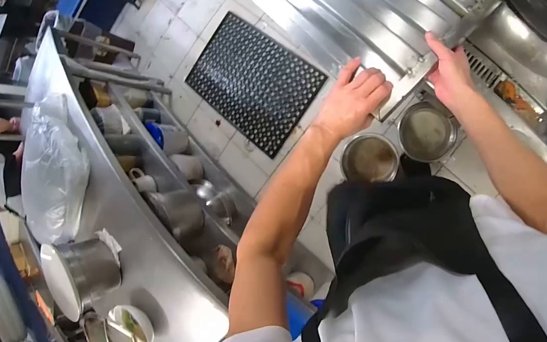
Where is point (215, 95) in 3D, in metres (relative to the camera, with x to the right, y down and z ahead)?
(-0.353, -0.425, 1.726)

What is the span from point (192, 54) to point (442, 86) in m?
1.69

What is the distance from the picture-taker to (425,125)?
119.8 centimetres

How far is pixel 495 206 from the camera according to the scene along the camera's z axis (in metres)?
0.34

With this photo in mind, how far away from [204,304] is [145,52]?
1.94 meters

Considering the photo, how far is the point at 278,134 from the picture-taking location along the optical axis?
1.55 metres

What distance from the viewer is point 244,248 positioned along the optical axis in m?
0.42

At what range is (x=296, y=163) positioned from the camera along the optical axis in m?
0.47

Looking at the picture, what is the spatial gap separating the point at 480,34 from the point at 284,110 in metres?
1.10

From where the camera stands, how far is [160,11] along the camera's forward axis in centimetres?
196.1

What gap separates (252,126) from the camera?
1.61 m

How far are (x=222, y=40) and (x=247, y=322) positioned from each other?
5.544 ft

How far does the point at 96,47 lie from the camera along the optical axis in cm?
180.7

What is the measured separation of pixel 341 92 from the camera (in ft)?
1.60

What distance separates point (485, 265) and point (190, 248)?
1031 millimetres

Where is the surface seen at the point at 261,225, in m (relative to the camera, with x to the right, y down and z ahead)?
(-0.018, 0.075, 0.419)

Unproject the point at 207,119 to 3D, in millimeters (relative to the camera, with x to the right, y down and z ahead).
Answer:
(-395, -291, 1751)
